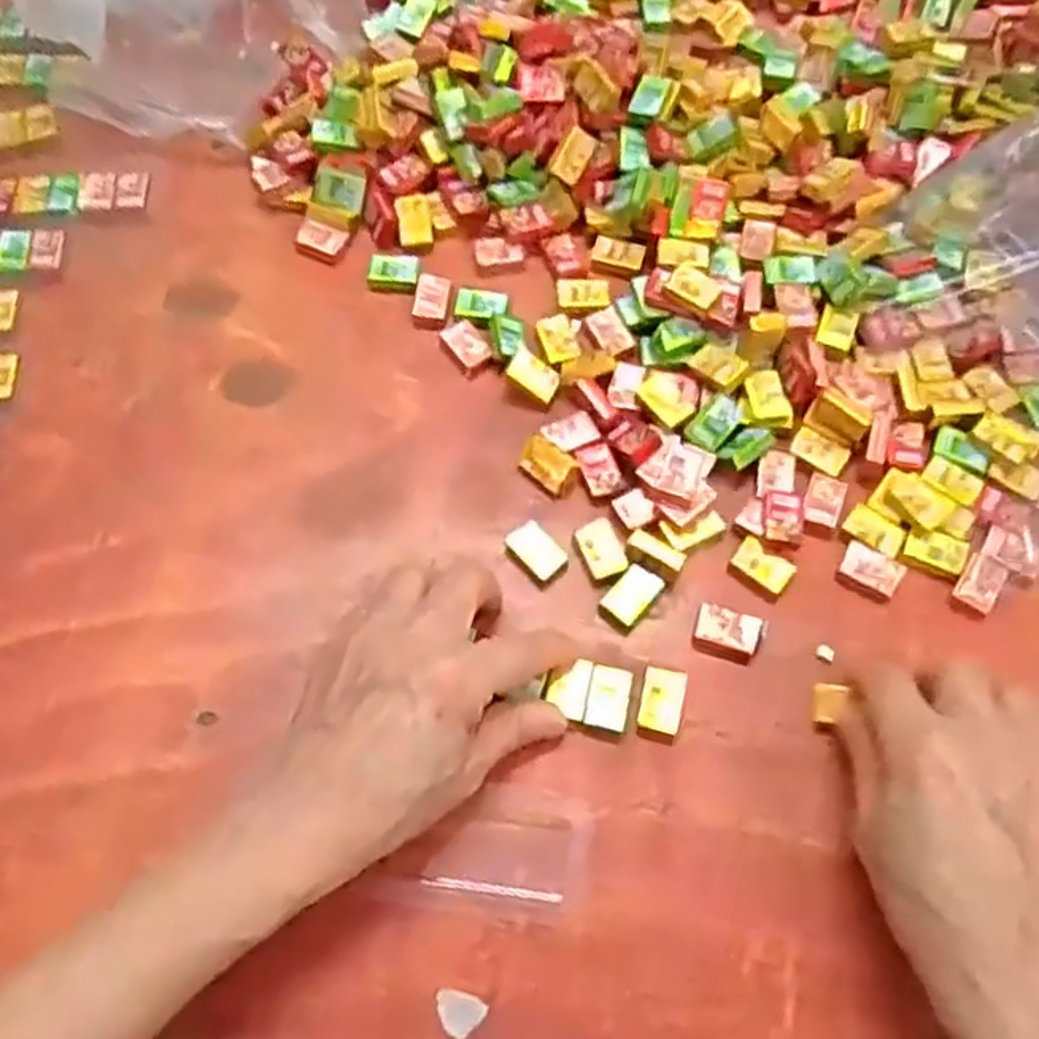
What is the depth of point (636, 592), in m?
0.416
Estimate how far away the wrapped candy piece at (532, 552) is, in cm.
42.9
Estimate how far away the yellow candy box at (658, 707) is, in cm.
39.9
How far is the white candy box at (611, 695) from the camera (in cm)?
40.0
